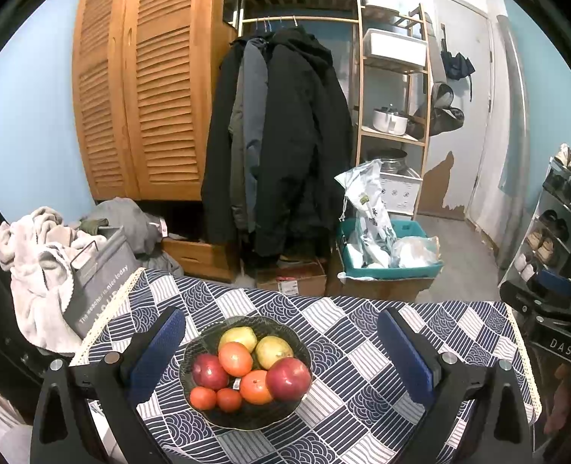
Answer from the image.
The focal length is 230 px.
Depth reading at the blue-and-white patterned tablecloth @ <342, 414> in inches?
roughly 12 inches

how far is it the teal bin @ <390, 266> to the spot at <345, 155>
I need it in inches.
roughly 16 inches

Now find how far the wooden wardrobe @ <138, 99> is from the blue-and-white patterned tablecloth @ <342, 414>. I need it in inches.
roughly 43 inches

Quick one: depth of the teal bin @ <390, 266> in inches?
roughly 28 inches

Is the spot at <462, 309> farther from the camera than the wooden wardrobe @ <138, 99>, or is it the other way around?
the wooden wardrobe @ <138, 99>

